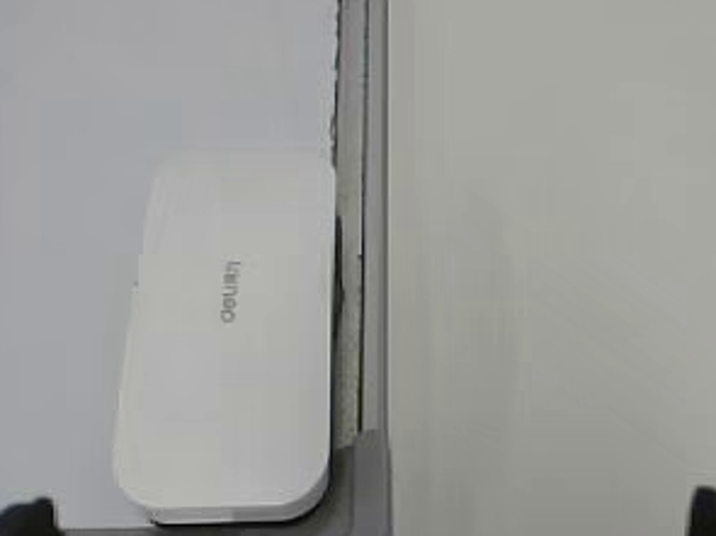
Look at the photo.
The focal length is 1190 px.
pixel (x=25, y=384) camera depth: 37.2 centimeters
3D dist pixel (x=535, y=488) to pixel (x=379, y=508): 4.8 centimeters
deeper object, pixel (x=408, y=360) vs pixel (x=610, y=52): Pixel (x=610, y=52)
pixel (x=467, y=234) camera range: 40.4 centimeters
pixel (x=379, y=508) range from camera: 33.2 centimeters
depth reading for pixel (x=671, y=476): 34.5 centimeters
